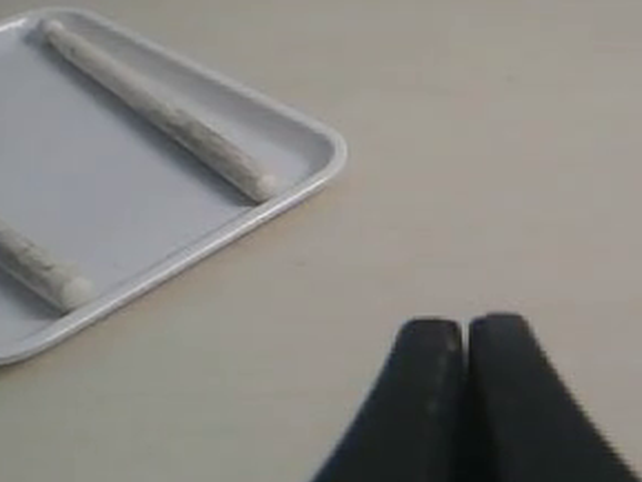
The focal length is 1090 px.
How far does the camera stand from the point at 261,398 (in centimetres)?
39.4

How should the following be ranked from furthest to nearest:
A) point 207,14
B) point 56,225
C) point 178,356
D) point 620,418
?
point 207,14, point 56,225, point 178,356, point 620,418

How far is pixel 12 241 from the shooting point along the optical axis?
459 mm

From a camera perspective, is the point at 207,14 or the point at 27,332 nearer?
the point at 27,332

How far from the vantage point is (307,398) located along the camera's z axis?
0.392m

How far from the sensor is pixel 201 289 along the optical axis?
44.3 centimetres

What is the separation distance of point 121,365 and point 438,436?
33.2 cm

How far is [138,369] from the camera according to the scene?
41.1cm

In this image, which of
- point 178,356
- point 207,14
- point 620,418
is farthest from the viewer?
point 207,14

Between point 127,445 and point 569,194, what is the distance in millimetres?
213

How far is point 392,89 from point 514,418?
477 mm

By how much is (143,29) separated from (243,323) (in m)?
0.269

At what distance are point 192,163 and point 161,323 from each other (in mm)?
108

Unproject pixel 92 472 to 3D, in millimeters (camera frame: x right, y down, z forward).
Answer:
(-72, 72, 376)

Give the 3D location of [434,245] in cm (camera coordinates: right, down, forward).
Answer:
(4.7, 0.2, 45.5)

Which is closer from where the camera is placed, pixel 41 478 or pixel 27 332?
pixel 41 478

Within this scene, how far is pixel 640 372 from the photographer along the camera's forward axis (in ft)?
1.271

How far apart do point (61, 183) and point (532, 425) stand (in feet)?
1.437

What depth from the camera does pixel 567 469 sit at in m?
0.086

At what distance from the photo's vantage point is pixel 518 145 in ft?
1.676

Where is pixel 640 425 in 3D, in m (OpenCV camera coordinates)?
(0.107, 0.062, 0.368)

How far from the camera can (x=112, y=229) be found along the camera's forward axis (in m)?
0.478

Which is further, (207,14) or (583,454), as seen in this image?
(207,14)
